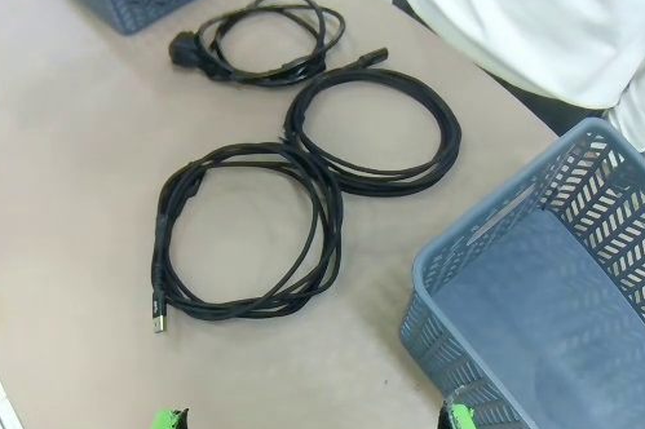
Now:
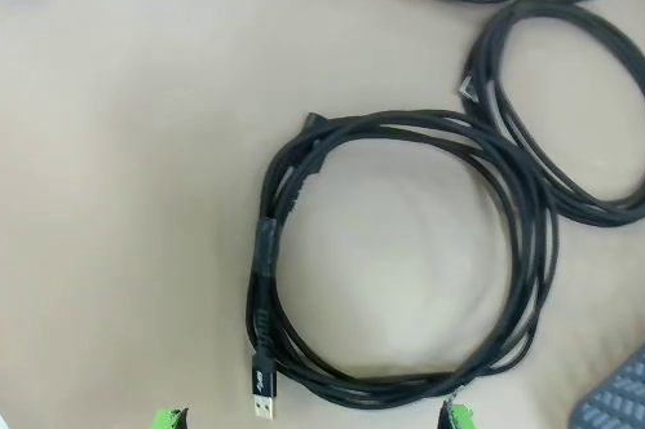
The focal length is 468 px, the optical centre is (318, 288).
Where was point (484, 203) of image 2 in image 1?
[300, 197]
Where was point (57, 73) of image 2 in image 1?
[52, 160]
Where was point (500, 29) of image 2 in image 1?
[305, 95]
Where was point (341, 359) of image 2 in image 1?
[213, 298]
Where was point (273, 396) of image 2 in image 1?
[163, 314]
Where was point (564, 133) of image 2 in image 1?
[359, 147]
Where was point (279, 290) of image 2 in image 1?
[174, 262]
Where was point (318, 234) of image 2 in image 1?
[196, 228]
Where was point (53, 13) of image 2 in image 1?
[50, 128]
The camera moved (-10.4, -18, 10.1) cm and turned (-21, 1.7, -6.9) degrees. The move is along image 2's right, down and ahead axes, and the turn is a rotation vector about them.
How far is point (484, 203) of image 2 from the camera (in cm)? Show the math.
Match in image 1: (300, 197)
Lens distortion: too large to triangulate
Estimated depth ≈ 26.0 cm
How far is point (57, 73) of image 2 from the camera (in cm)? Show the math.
Match in image 1: (52, 160)
Lens distortion: too large to triangulate
Estimated depth ≈ 24.3 cm
